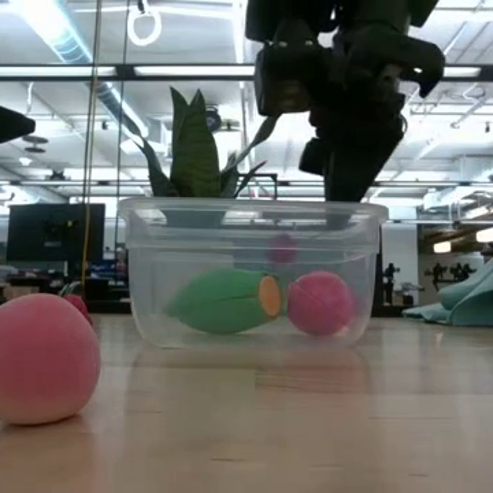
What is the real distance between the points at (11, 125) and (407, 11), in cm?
33.2
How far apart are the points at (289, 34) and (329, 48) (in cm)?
4.0
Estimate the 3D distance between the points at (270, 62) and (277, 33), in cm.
1.9
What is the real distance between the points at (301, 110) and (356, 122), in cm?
7.4
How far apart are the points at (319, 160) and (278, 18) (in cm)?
11.8
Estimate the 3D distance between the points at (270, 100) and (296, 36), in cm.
5.2
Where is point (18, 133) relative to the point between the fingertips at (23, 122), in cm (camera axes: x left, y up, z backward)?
0.9, -0.7, -0.8
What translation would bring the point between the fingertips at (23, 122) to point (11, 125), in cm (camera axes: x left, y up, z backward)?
0.4, -0.6, 1.3
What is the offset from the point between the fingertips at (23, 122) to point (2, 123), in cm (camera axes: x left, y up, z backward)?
1.1, -0.5, 1.5
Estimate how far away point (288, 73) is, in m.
0.322
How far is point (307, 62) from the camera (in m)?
0.315
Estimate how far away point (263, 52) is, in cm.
31.3
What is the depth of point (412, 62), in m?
0.251
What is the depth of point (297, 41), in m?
0.307
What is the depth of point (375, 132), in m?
0.311
